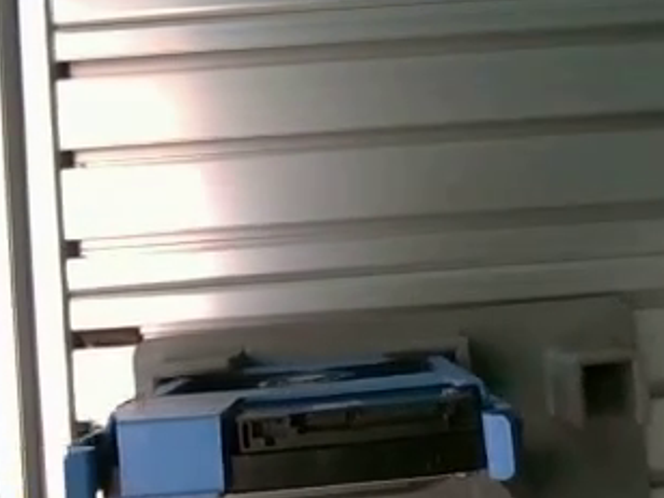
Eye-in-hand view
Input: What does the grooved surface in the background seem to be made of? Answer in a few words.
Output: Metal, probably aluminium
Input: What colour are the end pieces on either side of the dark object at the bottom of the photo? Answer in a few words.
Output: Light blue
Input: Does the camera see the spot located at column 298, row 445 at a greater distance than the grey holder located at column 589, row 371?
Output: Nope
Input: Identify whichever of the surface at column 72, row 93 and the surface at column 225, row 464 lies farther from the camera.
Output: The surface at column 72, row 93
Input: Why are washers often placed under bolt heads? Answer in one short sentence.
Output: They spread the clamping load over a wider area and help protect the surface.
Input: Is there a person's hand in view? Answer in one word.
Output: No
